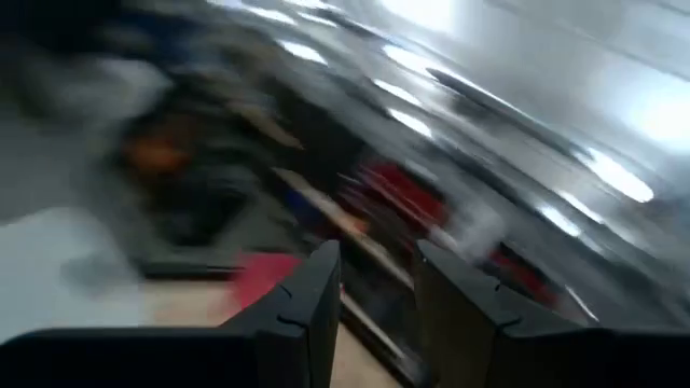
between the point at (23, 213) and the point at (536, 181) which is further from camera
The point at (536, 181)
what is distance between the point at (378, 288) and the point at (636, 213)
I need it in meters.
~2.26 m
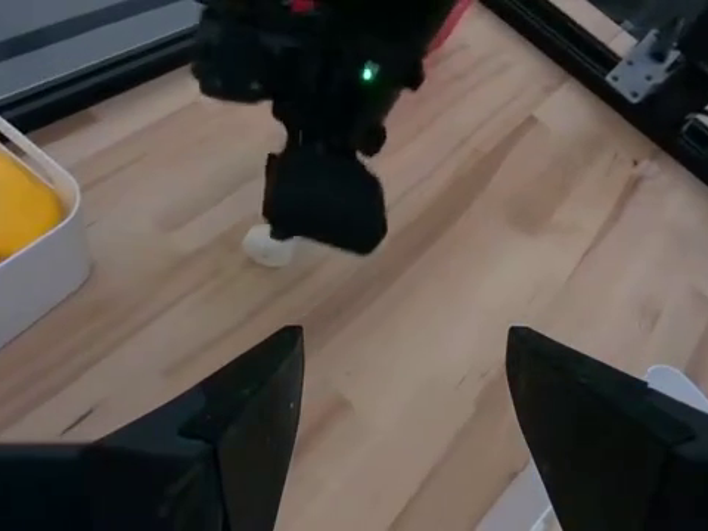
between the point at (351, 446) and the point at (528, 101) which is further from camera
The point at (528, 101)
what is distance between the point at (309, 309) and the point at (335, 204)
I need it in meters.
~0.15 m
